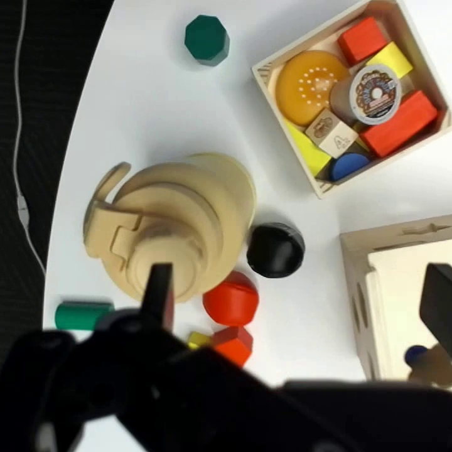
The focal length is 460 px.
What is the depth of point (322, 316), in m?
0.499
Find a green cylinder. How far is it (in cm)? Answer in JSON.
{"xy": [78, 314], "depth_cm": 50.8}
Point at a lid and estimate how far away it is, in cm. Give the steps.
Pixel: (374, 95)
Edge pixels: (375, 64), (375, 124)
Apparent size = 124 − 64 = 60 px
Real size ≈ 4.9 cm
Depth = focal length × real size ÷ apparent size = 460 × 4.9 ÷ 60 = 37.6 cm
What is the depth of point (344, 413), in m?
0.088
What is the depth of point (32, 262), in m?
1.402
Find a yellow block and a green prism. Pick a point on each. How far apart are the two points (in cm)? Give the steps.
Yellow block: pixel (388, 57), depth ≈ 40.3 cm
Green prism: pixel (207, 39), depth ≈ 41.7 cm
Offset across the image ≈ 16.0 cm
Depth offset = 41.7 − 40.3 = 1.4 cm
Distance = √(offset across the image² + depth offset²) = √(16.0² + 1.4²) = 16.1 cm
